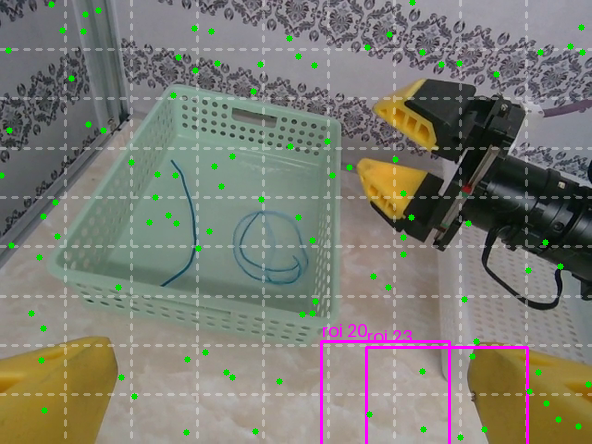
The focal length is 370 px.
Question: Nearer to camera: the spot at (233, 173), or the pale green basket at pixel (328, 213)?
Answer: pale green basket at pixel (328, 213)

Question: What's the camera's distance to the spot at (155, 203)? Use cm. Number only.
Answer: 47.1

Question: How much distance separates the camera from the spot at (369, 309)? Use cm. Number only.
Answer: 42.7

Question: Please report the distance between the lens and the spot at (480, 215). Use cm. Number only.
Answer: 25.8

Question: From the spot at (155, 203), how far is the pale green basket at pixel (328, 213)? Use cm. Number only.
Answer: 22.3

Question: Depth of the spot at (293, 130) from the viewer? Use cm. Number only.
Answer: 54.7

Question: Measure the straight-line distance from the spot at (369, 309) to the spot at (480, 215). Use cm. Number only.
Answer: 20.4

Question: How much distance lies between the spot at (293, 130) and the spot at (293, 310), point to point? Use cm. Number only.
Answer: 27.6

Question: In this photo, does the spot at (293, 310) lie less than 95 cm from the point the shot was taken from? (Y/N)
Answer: Y

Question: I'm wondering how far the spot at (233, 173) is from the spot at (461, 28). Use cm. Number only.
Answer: 35.8

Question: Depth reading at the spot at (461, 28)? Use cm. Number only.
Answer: 46.2

